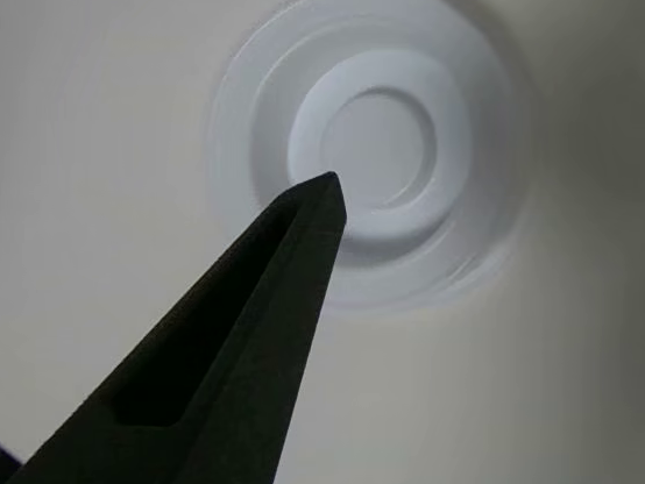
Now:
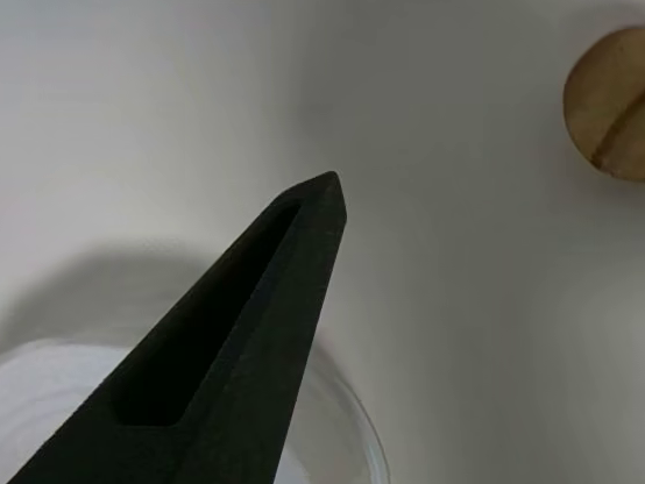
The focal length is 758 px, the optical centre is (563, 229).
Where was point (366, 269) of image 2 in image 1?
[585, 32]
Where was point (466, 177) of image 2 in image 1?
out of view
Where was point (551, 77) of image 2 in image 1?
out of view
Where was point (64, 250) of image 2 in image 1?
out of view
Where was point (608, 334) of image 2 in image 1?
out of view
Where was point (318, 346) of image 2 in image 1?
[528, 77]
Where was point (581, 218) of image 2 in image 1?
out of view
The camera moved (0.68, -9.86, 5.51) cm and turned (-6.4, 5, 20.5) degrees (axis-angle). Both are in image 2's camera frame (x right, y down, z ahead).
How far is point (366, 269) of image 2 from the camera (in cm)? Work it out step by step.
In image 1: (585, 32)
Lens distortion: small
Corrected for the turn = (585, 32) rotated by (6.4, -5, -20.5) degrees = (431, -44)
Parallax in y = -44 - 269 = -313 px
Pixels from centre = -44 - 229 = -273 px
Depth = (focal length × move down - pixels from centre × move ahead) / parallax = (758 × (-9.86) - (-273) × 5.51) / (-313) = (-7473.88 - (-1504.23)) / (-313) = -5969.65 / (-313) = 19.1 cm
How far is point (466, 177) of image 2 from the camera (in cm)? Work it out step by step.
In image 1: out of view, so can't triangulate
Depth ≈ 18.5 cm
